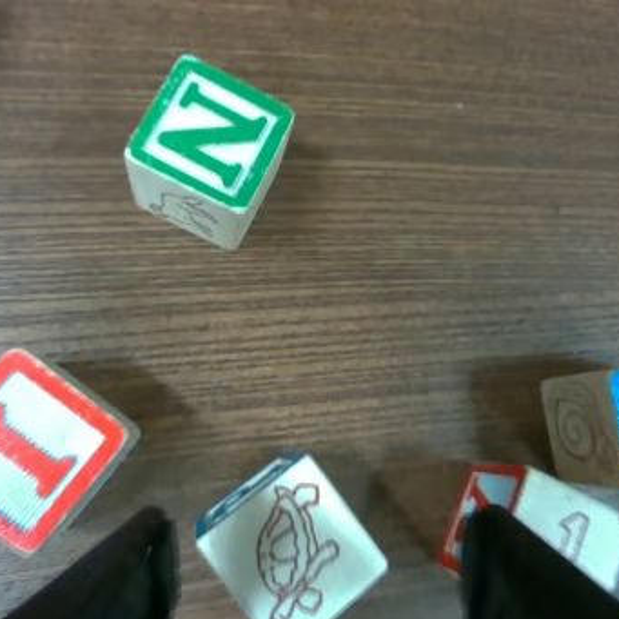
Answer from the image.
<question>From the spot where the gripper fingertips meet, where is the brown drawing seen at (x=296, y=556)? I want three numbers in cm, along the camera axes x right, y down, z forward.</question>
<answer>(-0.6, 1.4, 2.8)</answer>
